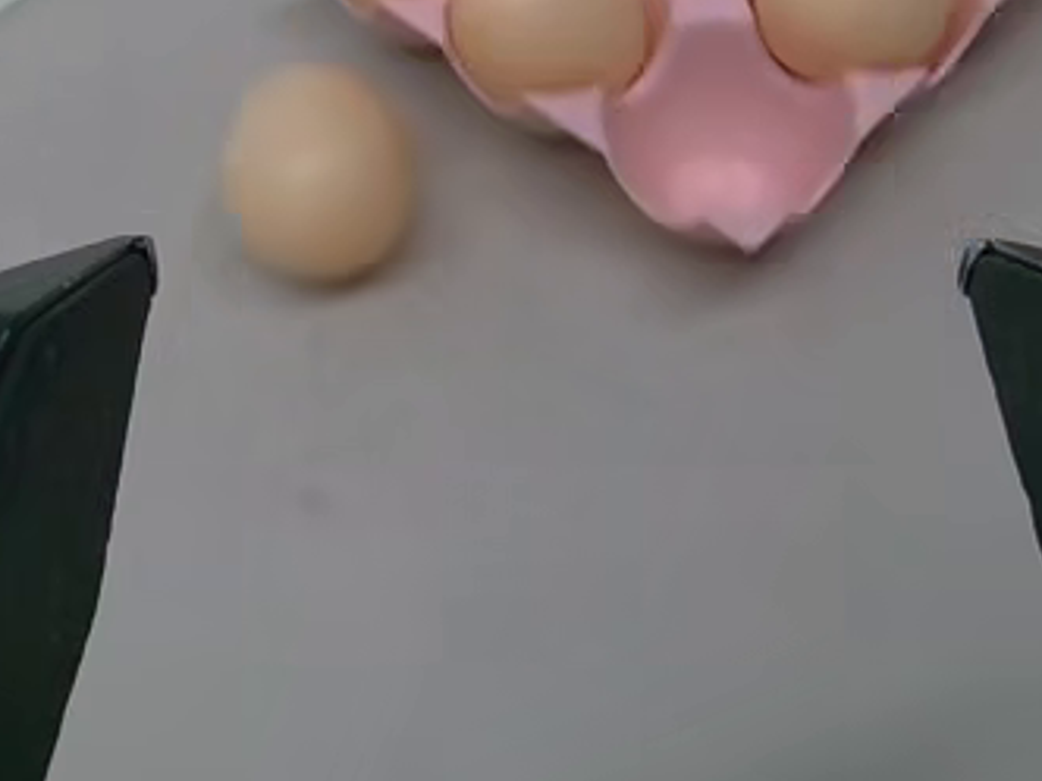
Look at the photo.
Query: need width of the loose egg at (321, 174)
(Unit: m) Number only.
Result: 0.04
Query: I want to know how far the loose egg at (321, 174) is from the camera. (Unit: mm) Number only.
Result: 236
